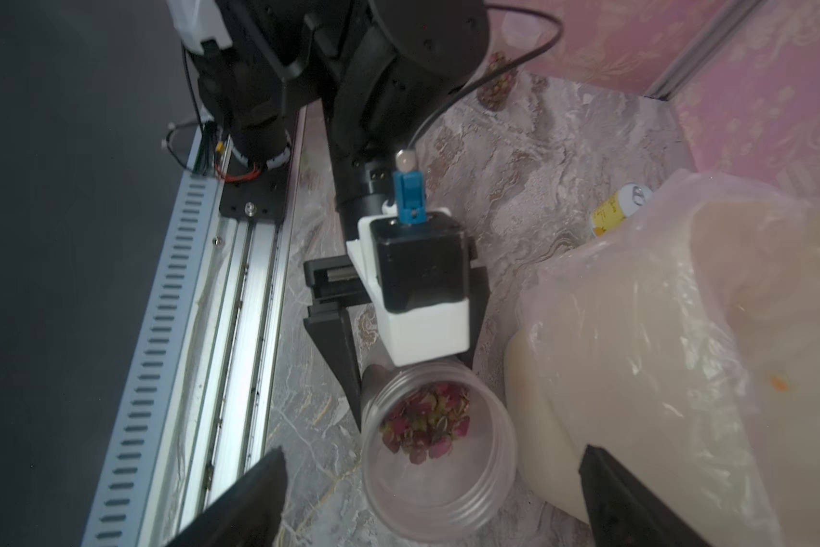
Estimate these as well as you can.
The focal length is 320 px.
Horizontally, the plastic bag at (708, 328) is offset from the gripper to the right.
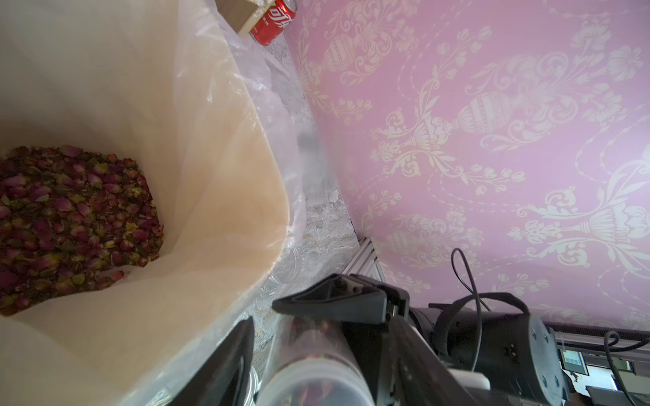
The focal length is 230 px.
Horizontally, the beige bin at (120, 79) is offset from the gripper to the left.
